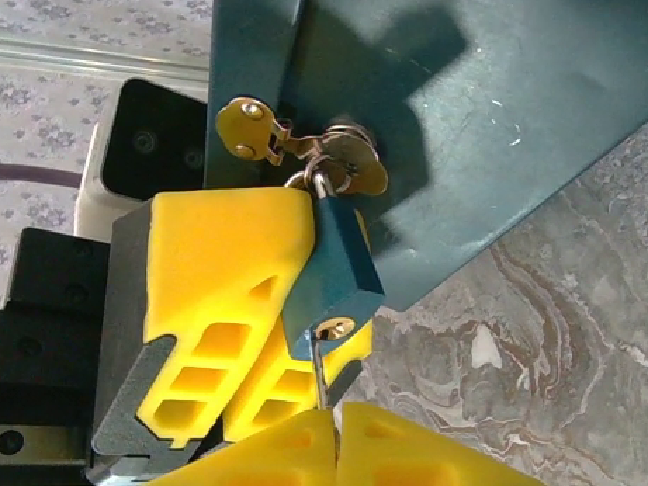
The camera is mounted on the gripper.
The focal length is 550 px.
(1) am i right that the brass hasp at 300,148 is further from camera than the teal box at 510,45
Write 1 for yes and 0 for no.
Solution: 1
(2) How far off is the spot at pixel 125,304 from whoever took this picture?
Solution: Estimated at 12.2 centimeters.
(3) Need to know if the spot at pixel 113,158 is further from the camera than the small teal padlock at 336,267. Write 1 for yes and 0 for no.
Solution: 1
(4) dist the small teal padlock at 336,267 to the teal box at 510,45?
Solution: I get 4.8 centimeters.
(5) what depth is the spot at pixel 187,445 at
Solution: The depth is 13.2 centimeters.
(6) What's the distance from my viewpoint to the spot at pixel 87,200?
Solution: Roughly 18.1 centimeters.
